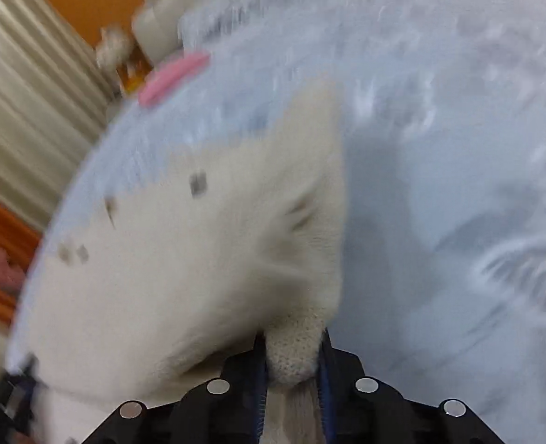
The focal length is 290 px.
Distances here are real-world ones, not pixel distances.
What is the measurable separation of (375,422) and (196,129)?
40.8 cm

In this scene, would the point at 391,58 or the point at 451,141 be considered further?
the point at 391,58

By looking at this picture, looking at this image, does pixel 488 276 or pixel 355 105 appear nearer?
pixel 488 276

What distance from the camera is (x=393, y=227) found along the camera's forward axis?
0.496 ft

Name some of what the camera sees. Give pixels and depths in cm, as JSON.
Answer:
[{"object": "sweater", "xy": [198, 250], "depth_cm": 21.9}, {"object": "blanket", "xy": [501, 179], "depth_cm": 13.2}]

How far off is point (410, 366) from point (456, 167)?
0.123m

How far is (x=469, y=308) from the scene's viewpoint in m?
0.105

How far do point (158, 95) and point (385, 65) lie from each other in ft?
2.110

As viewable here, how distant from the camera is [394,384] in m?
0.103

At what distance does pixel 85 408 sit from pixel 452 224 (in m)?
0.319

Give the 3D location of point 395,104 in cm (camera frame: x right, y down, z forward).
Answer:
(10.1, -10.4, 21.8)

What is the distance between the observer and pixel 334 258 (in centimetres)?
12.4

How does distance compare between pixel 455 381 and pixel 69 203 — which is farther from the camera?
pixel 69 203

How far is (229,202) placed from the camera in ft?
0.764

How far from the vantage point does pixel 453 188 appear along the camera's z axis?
0.146 metres

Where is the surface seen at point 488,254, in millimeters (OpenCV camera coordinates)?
(107, 12, 114)

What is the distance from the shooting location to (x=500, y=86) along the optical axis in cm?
17.6

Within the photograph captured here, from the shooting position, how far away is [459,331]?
102 mm
